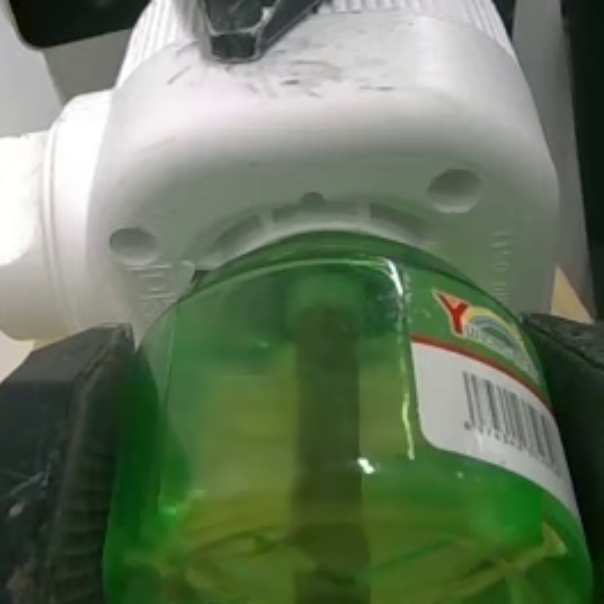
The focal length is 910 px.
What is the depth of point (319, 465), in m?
0.069
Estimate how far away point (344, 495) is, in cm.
6.8
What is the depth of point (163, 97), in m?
0.094
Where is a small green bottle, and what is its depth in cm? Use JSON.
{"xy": [348, 522], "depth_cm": 6.8}
